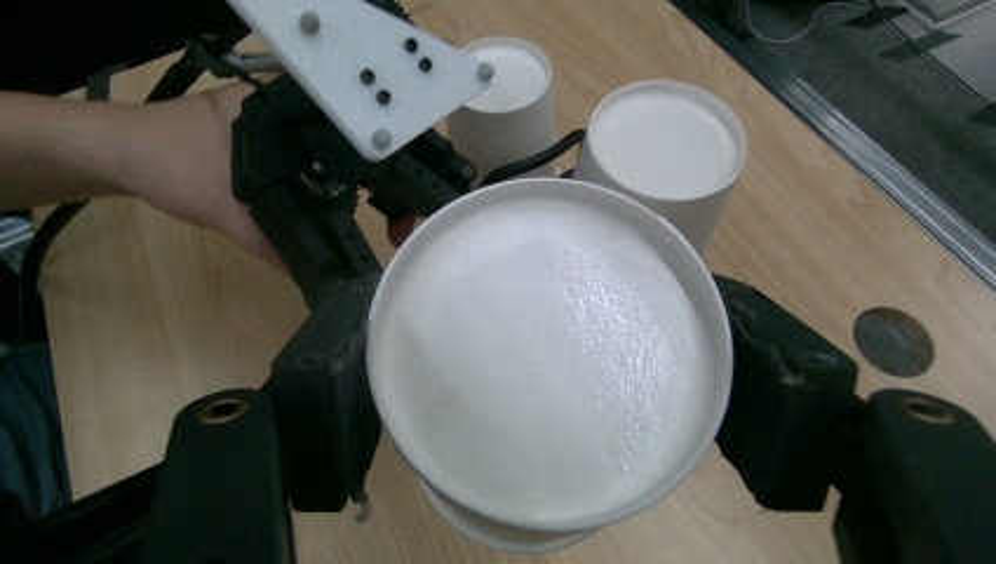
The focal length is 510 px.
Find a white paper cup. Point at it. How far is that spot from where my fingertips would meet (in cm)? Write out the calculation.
Where the fingertips would meet: pixel (537, 311), depth ≈ 11.2 cm
White paper cup: pixel (550, 346), depth ≈ 7.9 cm
Forward = object depth − fingertip depth = 7.9 − 11.2 = -3.3 cm
Right of the fingertips ≈ -0.1 cm
Down from the fingertips ≈ 0.3 cm
Straight-line distance = √(forward² + right² + down²) = √((-3.3)² + (-0.1)² + 0.3²) = 3.3 cm
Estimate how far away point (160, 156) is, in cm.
22.9
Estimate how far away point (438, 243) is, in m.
0.085
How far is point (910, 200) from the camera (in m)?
1.105
